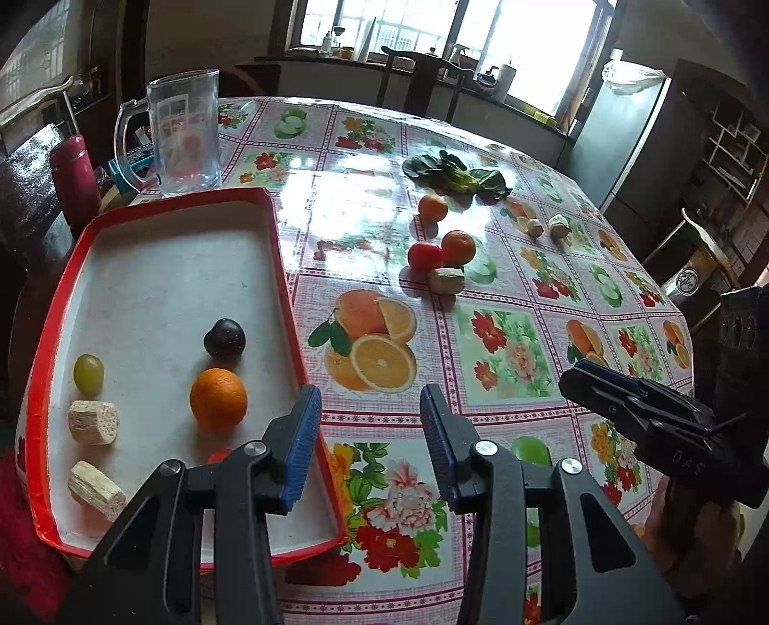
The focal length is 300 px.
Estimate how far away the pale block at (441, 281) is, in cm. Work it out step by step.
Physical size: about 3.4 cm
Opposite edges: (427, 281), (465, 281)
Size in pixels = 465 - 427 = 38 px
Distance from the camera = focal length * physical size / size in pixels = 300 * 3.4 / 38 = 26.8 cm
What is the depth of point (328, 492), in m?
0.132
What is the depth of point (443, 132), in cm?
47.5
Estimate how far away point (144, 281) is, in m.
0.202
